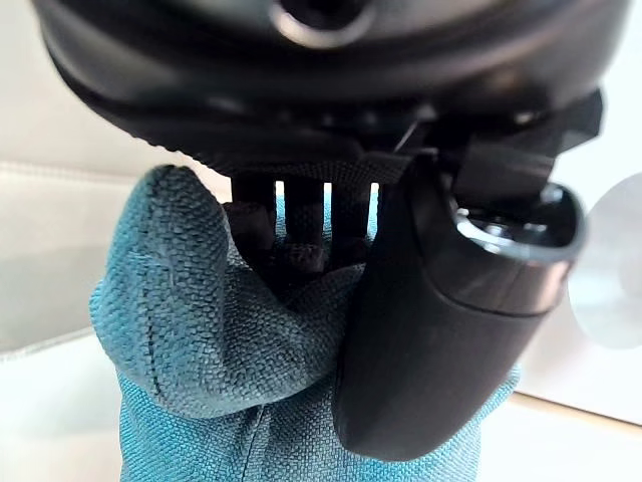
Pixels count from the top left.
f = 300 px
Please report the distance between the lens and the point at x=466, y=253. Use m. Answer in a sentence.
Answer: The point at x=466, y=253 has a depth from the camera of 0.048 m.
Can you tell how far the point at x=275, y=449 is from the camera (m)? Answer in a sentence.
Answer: The distance between the lens and the point at x=275, y=449 is 0.082 m.
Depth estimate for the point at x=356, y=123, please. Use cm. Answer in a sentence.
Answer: The point at x=356, y=123 has a depth from the camera of 4.9 cm.
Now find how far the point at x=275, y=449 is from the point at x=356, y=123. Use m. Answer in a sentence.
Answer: In the real scene, the point at x=356, y=123 and the point at x=275, y=449 are separated by 0.085 m, point to point.
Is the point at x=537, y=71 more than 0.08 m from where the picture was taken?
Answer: Nope
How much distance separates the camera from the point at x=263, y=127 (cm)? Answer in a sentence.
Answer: Looking through the camera, the point at x=263, y=127 is about 5.1 cm away.
